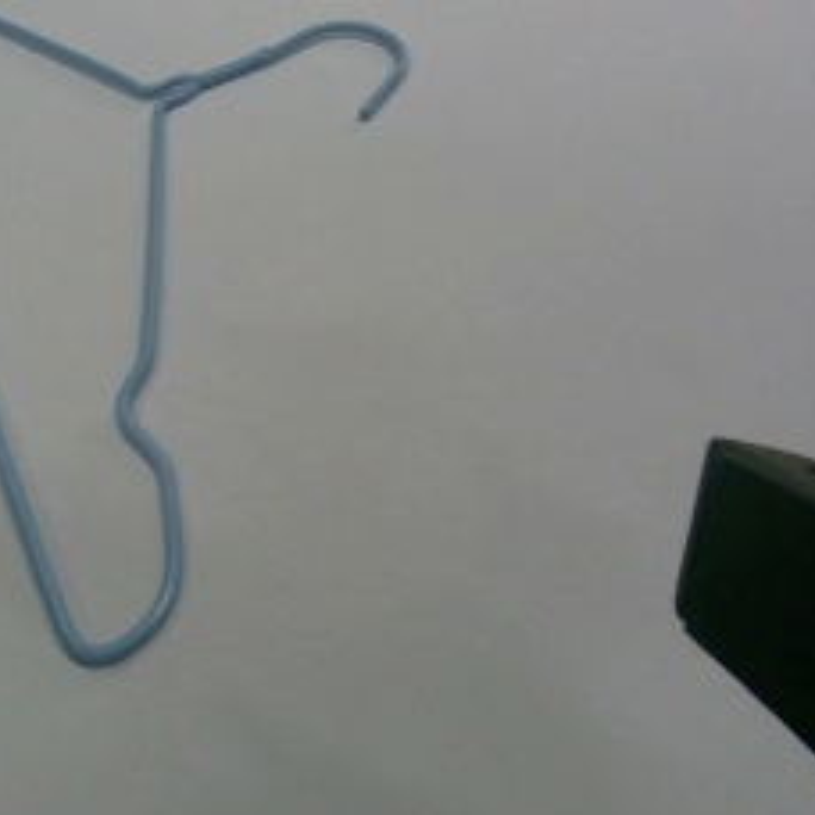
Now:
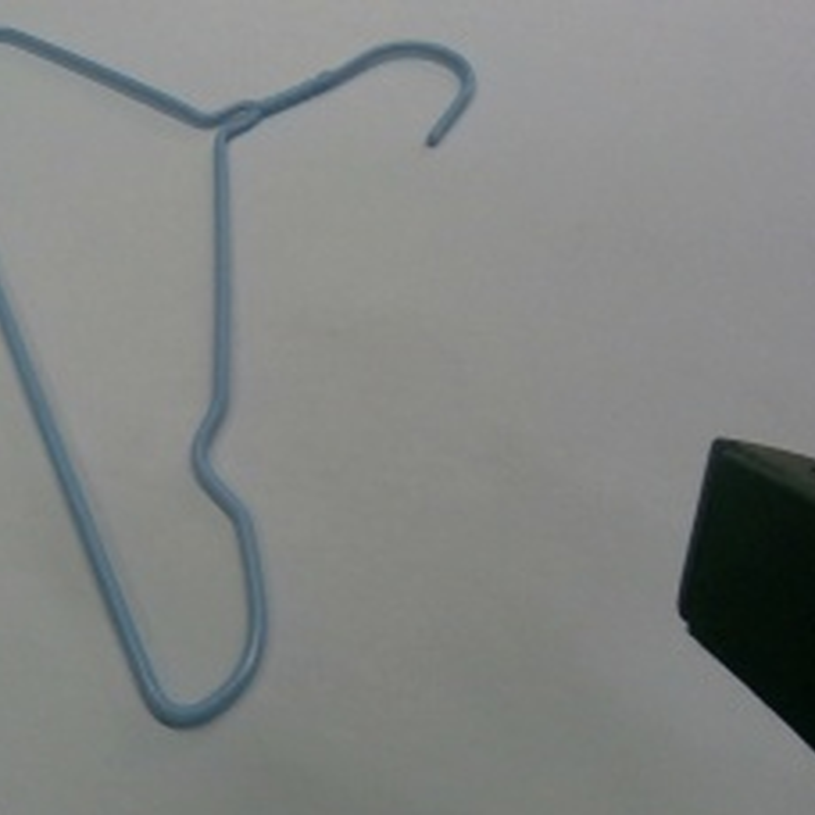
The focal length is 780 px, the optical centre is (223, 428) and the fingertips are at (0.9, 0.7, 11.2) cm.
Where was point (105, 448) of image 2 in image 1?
[31, 401]
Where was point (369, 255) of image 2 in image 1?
[300, 223]
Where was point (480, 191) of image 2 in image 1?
[409, 164]
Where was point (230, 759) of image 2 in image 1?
[143, 698]
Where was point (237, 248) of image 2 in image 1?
[171, 213]
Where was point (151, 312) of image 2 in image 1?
[83, 273]
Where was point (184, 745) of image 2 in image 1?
[97, 684]
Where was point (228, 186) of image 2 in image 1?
[164, 156]
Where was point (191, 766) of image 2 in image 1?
[103, 704]
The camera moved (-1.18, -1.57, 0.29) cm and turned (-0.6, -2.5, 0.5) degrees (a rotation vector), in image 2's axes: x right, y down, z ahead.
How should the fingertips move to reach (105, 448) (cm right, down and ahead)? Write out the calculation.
Same point in image 1: (31, 401)
Lens distortion: small
Without the rotation = (31, 401) rotated by (0.6, 2.5, -0.5) degrees = (66, 395)
Shift in y = 395 − 448 = -53 px
Pixels from centre = 395 − 428 = -33 px
Depth = (focal length × move down − pixels from centre × move ahead) ÷ shift = (780 × (-1.57) − (-33) × 0.29) ÷ (-53) = (-1224.6 − (-9.57)) ÷ (-53) = -1215.03 ÷ (-53) = 22.9 cm
Right of the camera = (x − centre x) × depth ÷ focal length = (105 − 223) × 22.9 ÷ 780 = -3.5 cm
Down from the camera = (y − centre y) × depth ÷ focal length = (448 − 428) × 22.9 ÷ 780 = 0.6 cm
Offset = (right, down, depth) − fingertips = (-3.5, 0.6, 22.9) − (0.9, 0.7, 11.2) = (-4.4, -0.1, 11.7) cm
Would closing now pinch that exact spot? no
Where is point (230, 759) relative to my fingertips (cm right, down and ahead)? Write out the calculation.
Same point in image 1: (143, 698)
Lens distortion: small
Without the rotation = (143, 698) rotated by (0.6, 2.5, -0.5) degrees = (180, 689)
Shift in y = 689 − 759 = -70 px
Pixels from centre = 689 − 428 = 261 px
Depth = (focal length × move down − pixels from centre × move ahead) ÷ shift = (780 × (-1.57) − 261 × 0.29) ÷ (-70) = (-1224.6 − 75.69) ÷ (-70) = -1300.29 ÷ (-70) = 18.6 cm
Right of the camera = (x − centre x) × depth ÷ focal length = (230 − 223) × 18.6 ÷ 780 = 0.2 cm
Down from the camera = (y − centre y) × depth ÷ focal length = (759 − 428) × 18.6 ÷ 780 = 7.9 cm
Offset = (right, down, depth) − fingertips = (0.2, 7.9, 18.6) − (0.9, 0.7, 11.2) = (-0.7, 7.2, 7.4) cm
Would closing now pinch that exact spot? no
